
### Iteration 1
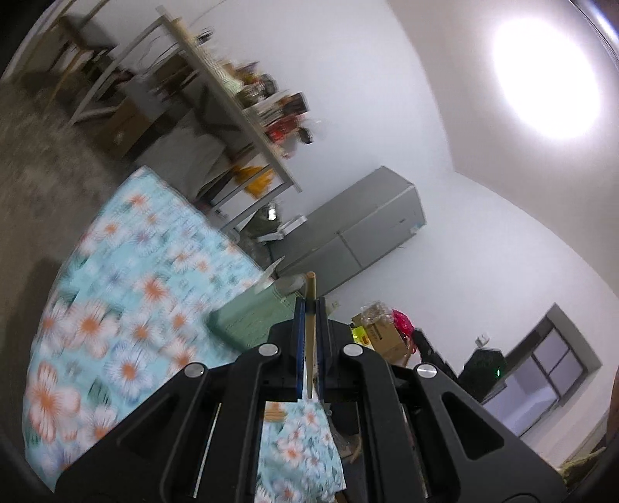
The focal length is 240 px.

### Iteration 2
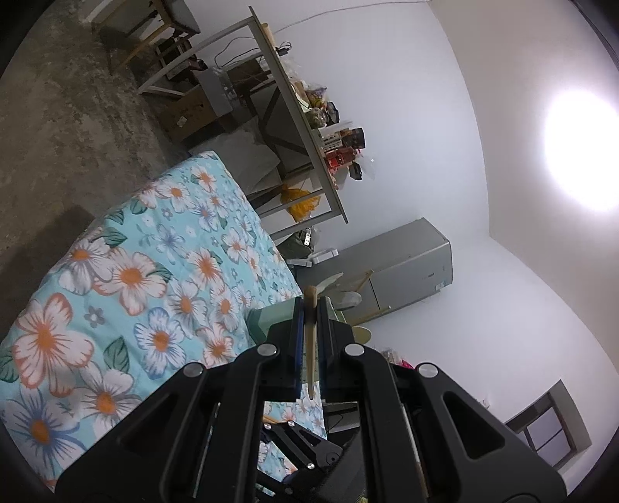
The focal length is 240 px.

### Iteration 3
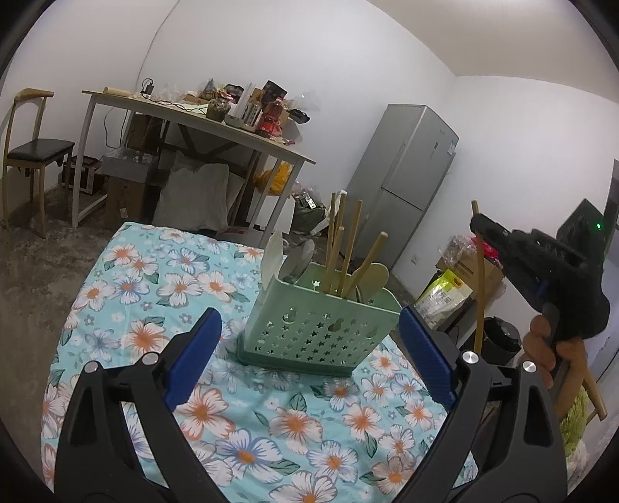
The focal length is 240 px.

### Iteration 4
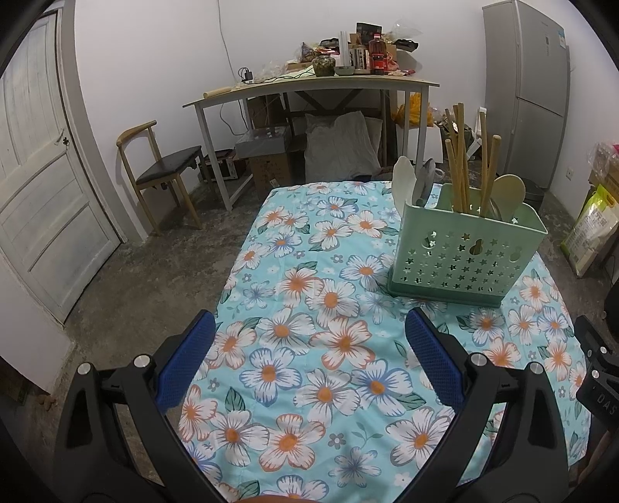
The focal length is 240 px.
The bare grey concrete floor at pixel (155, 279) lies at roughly 105 cm from the camera.
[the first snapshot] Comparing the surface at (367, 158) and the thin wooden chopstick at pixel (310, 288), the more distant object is the surface at (367, 158).
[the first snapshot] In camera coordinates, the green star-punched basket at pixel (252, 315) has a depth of 36 cm.
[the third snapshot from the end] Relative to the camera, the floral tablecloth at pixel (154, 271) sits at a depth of 19 cm.
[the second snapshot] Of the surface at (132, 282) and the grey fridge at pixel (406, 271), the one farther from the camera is the grey fridge at pixel (406, 271).
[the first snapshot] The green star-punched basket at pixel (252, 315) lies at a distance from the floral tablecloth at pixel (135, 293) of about 18 cm.
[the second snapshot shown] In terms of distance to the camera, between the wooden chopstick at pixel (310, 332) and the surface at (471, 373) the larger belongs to the surface at (471, 373).
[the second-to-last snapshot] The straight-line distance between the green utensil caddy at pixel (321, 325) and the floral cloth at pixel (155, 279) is 25 cm.
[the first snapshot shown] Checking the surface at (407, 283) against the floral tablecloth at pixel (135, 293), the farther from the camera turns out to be the surface at (407, 283).
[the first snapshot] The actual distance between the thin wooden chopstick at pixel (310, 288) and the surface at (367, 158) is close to 264 cm.
